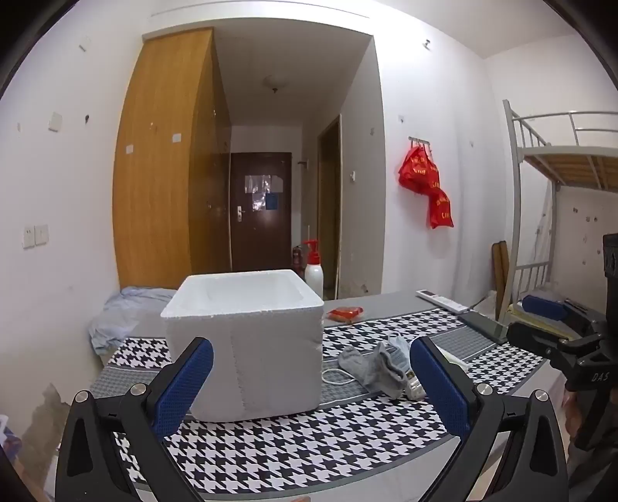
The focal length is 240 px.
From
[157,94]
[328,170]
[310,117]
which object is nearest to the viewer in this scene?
[157,94]

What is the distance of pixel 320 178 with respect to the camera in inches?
111.52

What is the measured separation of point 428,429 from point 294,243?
12.909 ft

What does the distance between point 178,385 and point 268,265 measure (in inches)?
159.10

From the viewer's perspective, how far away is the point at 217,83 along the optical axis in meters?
1.685

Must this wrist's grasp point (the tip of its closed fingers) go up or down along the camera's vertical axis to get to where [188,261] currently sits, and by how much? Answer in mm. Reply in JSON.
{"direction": "up", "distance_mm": 79}

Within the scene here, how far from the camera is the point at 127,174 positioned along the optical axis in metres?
1.121

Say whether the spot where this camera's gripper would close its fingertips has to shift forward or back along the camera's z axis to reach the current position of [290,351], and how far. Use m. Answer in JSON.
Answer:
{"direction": "forward", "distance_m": 0.125}

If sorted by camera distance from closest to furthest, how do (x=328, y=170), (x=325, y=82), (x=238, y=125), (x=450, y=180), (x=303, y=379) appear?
(x=303, y=379), (x=450, y=180), (x=325, y=82), (x=328, y=170), (x=238, y=125)

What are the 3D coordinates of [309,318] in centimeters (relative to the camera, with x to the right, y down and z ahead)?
(-0.2, 5.5, 25.6)

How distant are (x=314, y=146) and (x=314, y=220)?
1.050 meters

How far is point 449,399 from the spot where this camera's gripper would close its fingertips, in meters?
0.082

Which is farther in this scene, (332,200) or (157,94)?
(332,200)

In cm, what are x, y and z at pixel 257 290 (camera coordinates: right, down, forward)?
(-9.0, 3.7, 38.8)

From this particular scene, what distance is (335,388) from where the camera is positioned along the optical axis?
13.16 inches

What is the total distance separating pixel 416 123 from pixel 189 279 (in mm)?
1814

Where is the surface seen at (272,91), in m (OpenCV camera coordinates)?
(-0.479, -2.193, 2.323)

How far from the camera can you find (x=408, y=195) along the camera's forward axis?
1.512 meters

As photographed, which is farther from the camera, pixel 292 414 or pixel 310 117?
pixel 310 117

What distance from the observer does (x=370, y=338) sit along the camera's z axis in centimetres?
48.2

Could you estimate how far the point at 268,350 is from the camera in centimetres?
24.6

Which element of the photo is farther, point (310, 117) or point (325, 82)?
point (310, 117)

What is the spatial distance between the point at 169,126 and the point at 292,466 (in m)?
1.718

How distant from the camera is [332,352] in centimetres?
44.0

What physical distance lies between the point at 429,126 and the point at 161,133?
1.916 metres

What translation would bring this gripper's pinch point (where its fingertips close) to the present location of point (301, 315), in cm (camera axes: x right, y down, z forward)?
(-1.0, 1.5, 12.1)

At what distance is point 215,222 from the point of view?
238.7cm
